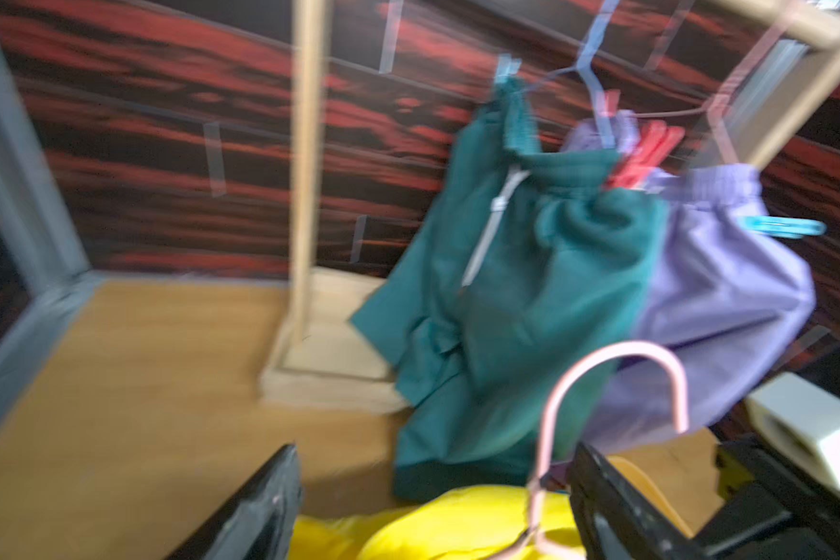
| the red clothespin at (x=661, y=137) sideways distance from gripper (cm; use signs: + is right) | 16.9 |
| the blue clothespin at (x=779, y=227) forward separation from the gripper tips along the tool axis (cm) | 22.2 |
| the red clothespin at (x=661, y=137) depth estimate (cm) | 23.4 |
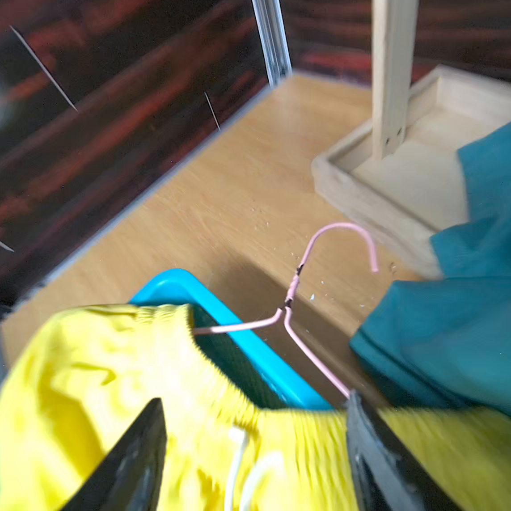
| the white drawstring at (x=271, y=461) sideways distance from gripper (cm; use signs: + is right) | 1.2 |
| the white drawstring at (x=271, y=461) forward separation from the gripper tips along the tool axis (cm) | 3.7 |
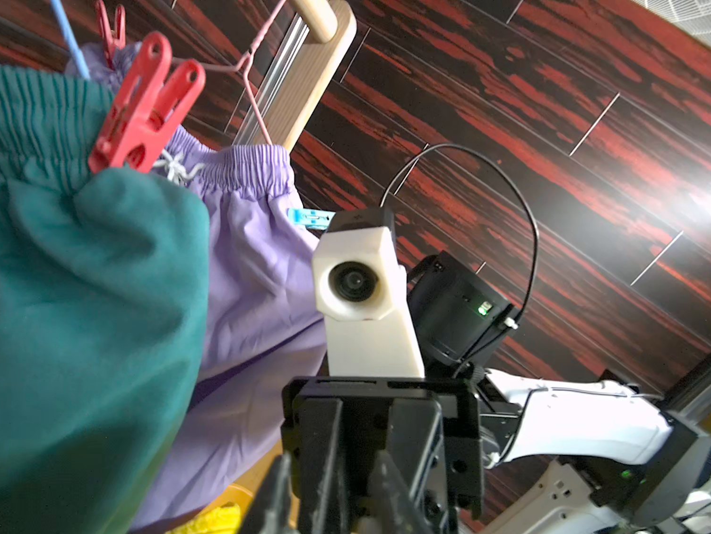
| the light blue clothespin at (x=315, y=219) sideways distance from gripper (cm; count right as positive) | -0.8 |
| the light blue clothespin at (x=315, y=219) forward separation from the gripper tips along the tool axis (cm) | 21.8 |
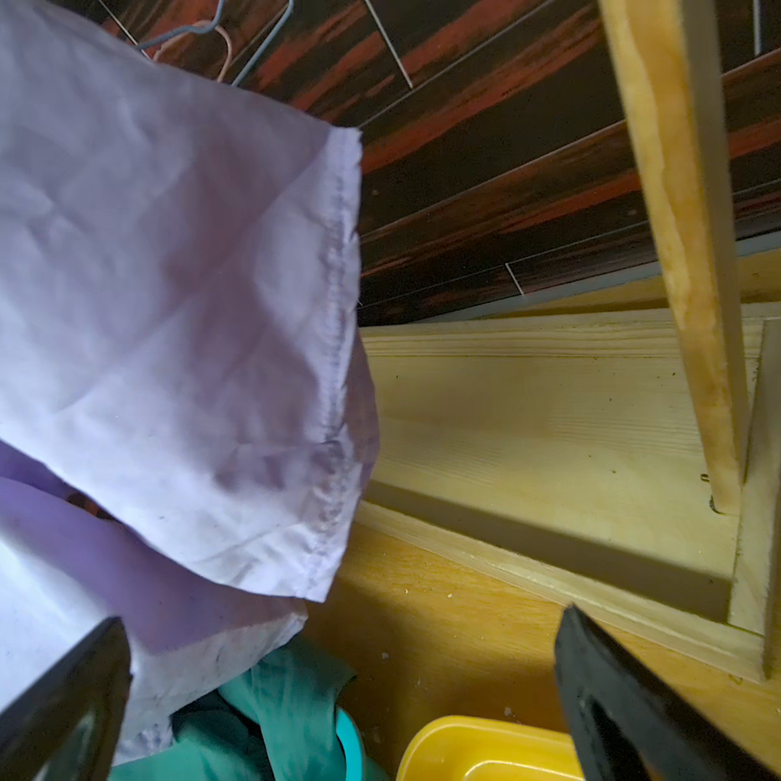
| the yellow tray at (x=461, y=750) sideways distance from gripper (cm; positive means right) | 9.0 |
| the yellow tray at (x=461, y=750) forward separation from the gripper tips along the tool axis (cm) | 10.9 |
